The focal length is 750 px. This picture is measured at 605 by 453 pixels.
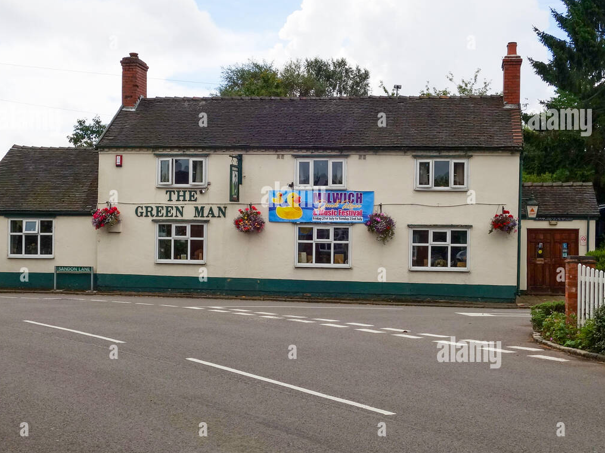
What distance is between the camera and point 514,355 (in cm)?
1258

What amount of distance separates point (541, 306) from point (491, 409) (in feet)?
27.9

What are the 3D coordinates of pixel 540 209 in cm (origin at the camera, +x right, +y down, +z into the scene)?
(870, -61, 2742)

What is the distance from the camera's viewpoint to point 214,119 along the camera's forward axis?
94.6 ft

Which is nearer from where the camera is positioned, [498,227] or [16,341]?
[16,341]

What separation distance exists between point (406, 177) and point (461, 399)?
18202 mm

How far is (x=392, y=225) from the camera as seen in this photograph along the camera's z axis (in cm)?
2623

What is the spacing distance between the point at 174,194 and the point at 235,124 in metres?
3.57

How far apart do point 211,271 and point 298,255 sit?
3240 millimetres

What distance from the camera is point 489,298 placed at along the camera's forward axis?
2616 centimetres

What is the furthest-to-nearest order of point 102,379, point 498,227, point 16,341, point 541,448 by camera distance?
point 498,227, point 16,341, point 102,379, point 541,448

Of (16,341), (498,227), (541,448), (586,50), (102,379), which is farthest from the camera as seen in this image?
(586,50)

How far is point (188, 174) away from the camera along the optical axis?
90.4 ft

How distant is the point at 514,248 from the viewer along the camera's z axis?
26110 mm

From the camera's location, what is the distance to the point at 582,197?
2802 cm

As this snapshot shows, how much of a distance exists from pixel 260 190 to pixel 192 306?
23.1 feet

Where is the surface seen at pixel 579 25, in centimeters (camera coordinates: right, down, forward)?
(1276, -930, 3468)

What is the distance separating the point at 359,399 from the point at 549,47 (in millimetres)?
32829

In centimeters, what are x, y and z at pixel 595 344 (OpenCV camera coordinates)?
(492, 198, 1265)

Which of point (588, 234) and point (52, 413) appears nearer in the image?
point (52, 413)

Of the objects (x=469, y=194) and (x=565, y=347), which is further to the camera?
(x=469, y=194)

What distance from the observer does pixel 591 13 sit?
3629 centimetres

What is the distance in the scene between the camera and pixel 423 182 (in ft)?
87.4
